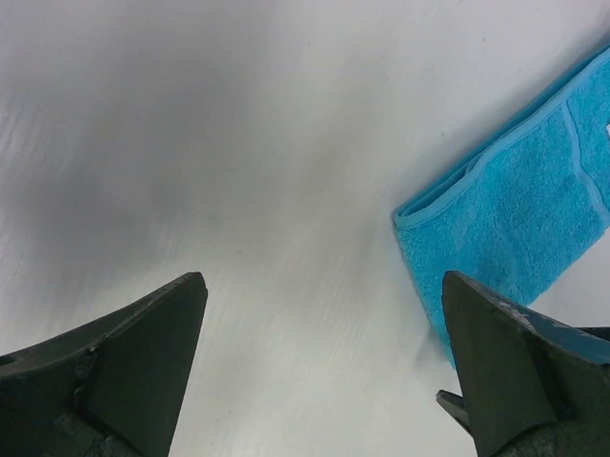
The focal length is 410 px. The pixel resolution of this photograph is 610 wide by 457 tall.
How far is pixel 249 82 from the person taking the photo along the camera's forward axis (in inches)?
6.47

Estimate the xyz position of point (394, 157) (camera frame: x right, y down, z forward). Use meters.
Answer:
(0.046, -0.036, 0.209)

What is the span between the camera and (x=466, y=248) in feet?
0.794

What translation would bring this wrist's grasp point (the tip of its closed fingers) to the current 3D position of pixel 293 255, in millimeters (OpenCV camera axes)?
(-12, -6, 43)

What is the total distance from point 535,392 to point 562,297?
1.005 feet

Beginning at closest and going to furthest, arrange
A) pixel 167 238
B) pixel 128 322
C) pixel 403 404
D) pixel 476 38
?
pixel 128 322, pixel 167 238, pixel 476 38, pixel 403 404

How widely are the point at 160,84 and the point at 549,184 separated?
0.813ft

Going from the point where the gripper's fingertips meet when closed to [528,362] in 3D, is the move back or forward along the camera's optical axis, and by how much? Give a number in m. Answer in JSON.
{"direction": "back", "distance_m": 0.066}

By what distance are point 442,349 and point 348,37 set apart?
0.200 meters

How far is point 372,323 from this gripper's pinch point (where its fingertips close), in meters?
0.092

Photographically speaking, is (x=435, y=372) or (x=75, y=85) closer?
(x=75, y=85)

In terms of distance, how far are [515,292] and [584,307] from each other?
0.140 metres

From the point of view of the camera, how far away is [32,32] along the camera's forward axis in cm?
12.9

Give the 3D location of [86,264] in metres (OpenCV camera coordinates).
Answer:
(-0.078, 0.013, 0.151)

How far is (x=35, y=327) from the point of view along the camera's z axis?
0.148 meters

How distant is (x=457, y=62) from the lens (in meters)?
0.216

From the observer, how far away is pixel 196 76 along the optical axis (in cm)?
15.4

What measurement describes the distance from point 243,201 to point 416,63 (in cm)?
11.2

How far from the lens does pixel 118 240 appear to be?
6.07 inches

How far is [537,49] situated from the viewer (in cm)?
24.6

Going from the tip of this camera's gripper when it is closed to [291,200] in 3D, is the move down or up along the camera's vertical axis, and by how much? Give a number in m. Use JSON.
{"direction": "up", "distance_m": 0.032}

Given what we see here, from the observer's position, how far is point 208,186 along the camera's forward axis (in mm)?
166

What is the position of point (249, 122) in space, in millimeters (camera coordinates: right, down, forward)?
(-22, -43, 168)

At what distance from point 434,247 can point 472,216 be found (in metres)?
0.033

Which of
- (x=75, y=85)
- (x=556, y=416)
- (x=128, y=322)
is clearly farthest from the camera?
(x=75, y=85)

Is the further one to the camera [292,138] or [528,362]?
[292,138]

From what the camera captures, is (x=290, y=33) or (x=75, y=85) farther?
(x=290, y=33)
